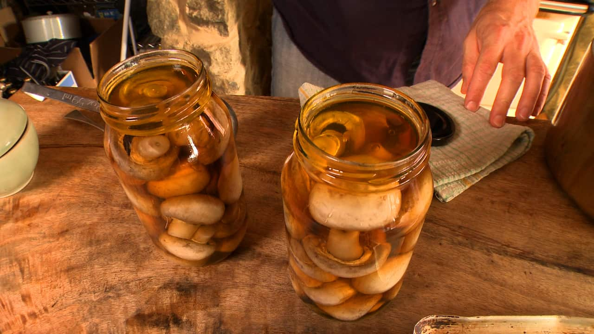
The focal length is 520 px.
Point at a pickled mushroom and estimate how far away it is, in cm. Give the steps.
Location: (352, 208)
Edge pixels: (309, 205), (399, 209)
Apparent size = sqrt((399 - 309)^2 + (209 - 205)^2) = 90 px
Real size: about 5.4 cm
Distance from the camera = focal length * real size / apparent size = 520 * 5.4 / 90 = 31.2 cm
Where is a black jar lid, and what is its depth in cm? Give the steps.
Location: (439, 124)
Edge pixels: (429, 104), (447, 143)
Apparent size = sqrt((447 - 429)^2 + (143 - 104)^2) = 43 px
Real size: about 4.4 cm
Distance from the camera = focal length * real size / apparent size = 520 * 4.4 / 43 = 53.2 cm
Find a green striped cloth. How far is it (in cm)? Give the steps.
Location: (466, 141)
Edge pixels: (304, 84), (513, 160)
Apparent size = sqrt((513 - 304)^2 + (160 - 84)^2) = 222 px
Real size: about 22.0 cm
Distance from the camera = focal length * real size / apparent size = 520 * 22.0 / 222 = 51.5 cm
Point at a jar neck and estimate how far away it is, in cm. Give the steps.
Location: (358, 169)
Edge pixels: (294, 135), (429, 145)
Apparent size = sqrt((429 - 294)^2 + (145 - 135)^2) = 135 px
Real size: about 8.2 cm
Distance from the camera = focal length * real size / apparent size = 520 * 8.2 / 135 = 31.6 cm
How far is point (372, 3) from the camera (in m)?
0.672
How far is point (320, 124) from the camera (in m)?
0.341
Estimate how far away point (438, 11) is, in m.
0.663
